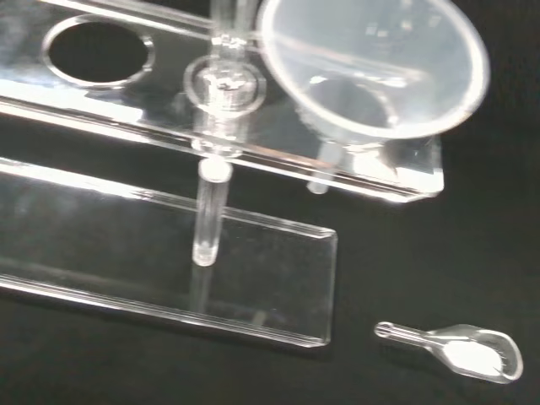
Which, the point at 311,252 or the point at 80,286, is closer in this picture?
the point at 80,286

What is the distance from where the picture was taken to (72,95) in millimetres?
215

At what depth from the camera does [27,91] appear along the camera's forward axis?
213 mm

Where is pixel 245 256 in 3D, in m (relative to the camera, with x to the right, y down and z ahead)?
(-0.021, 0.041, 0.392)

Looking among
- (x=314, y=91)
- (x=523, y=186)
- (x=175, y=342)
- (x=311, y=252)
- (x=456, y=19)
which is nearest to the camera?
(x=456, y=19)

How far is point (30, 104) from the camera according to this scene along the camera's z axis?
212 mm

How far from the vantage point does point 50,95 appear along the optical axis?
0.213 m

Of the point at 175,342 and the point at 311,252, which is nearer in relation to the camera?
the point at 175,342

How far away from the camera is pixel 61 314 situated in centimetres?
34.5

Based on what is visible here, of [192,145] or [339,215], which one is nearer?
[192,145]

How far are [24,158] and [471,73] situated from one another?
0.335 metres

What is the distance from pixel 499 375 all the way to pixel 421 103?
0.823 ft

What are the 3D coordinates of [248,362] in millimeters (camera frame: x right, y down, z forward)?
(-16, 108, 351)

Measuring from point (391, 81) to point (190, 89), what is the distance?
3.60 inches

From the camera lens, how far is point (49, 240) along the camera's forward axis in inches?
14.59

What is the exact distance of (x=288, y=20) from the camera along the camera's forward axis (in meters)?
0.216

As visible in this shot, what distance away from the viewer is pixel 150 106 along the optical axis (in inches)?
8.62

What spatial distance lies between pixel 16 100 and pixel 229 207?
0.718 ft

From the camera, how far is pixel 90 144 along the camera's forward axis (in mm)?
421

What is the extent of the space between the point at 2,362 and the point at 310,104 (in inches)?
10.34

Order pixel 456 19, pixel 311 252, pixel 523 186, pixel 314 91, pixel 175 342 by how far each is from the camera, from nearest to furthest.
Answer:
pixel 456 19
pixel 314 91
pixel 175 342
pixel 311 252
pixel 523 186

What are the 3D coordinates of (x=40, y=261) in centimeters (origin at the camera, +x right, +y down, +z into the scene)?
(-16.1, 4.1, 36.1)
